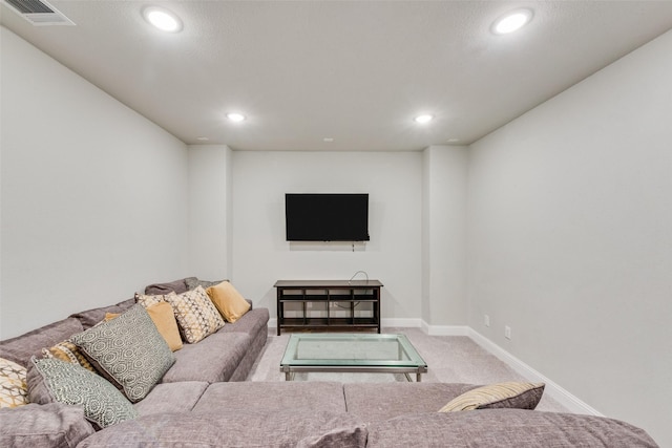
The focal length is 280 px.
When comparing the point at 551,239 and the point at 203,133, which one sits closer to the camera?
the point at 551,239

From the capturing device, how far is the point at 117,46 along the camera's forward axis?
1714 mm

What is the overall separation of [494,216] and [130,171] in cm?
376

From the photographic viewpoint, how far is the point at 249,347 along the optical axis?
2.55 metres

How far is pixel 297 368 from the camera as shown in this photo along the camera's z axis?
2068mm

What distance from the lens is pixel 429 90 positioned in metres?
2.26

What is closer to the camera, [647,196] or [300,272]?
[647,196]

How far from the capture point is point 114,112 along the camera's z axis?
7.85 feet

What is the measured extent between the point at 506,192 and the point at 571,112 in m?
0.95

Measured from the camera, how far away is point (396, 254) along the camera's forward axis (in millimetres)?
4082

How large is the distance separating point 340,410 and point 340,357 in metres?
0.86

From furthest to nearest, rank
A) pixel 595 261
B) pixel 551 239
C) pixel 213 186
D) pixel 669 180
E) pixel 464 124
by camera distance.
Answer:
1. pixel 213 186
2. pixel 464 124
3. pixel 551 239
4. pixel 595 261
5. pixel 669 180

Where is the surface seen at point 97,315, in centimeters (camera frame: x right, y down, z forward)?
(-163, 63, 193)

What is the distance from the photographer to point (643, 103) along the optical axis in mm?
1729

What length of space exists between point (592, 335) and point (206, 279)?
3.95 metres

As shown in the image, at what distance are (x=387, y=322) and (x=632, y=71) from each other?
3471 mm

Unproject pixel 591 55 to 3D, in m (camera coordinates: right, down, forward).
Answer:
(1.63, -1.08, 1.80)

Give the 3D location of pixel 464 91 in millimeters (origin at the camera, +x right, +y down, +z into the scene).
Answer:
(1044, -1074, 2291)

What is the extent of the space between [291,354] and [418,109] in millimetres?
2416

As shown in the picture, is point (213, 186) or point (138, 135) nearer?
point (138, 135)

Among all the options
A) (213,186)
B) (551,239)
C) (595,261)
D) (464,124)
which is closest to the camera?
(595,261)

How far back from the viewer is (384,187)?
4.09 metres

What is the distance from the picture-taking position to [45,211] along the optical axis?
1793 mm
